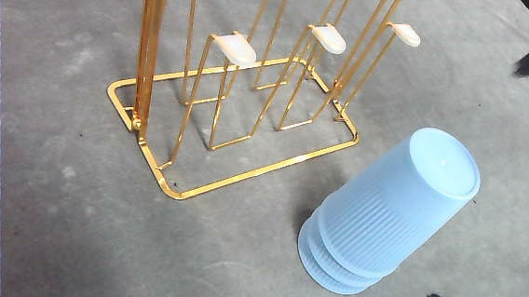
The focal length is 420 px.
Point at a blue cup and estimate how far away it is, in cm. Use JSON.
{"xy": [373, 222], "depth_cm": 29.9}
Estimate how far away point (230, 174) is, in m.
0.388
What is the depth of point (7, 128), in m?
0.326
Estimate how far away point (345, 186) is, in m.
0.334
